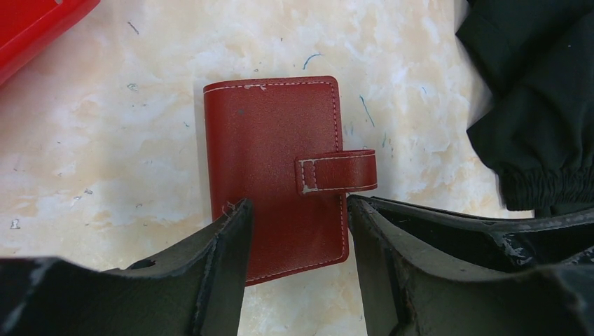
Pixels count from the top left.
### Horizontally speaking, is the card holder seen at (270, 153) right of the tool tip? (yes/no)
No.

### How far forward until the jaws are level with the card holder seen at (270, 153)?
Roughly 2.4 centimetres ahead of the tips.

